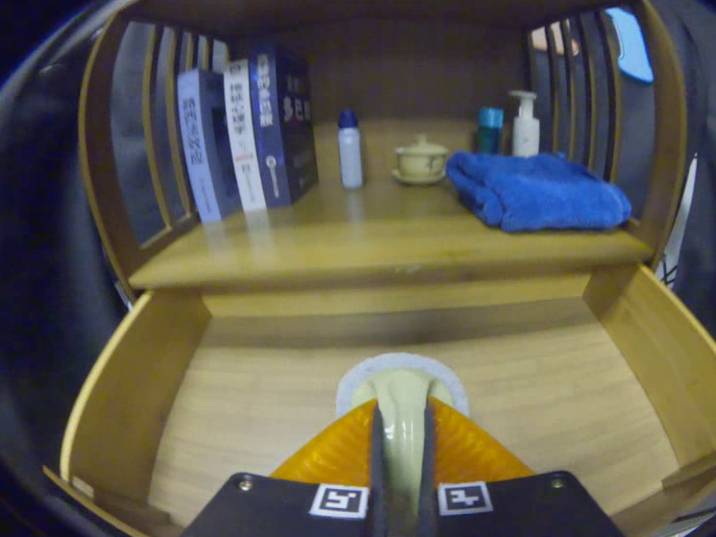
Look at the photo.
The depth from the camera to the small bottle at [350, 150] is 42.3 cm.
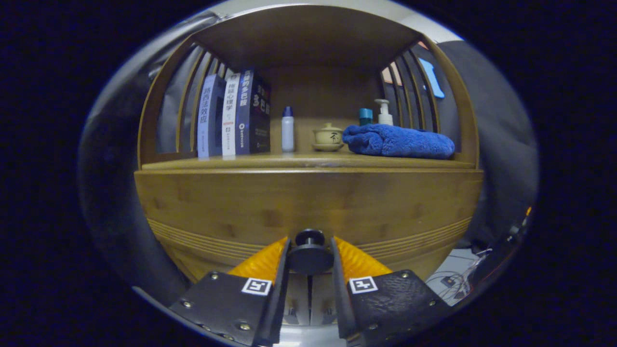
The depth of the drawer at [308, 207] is 14.6 cm.
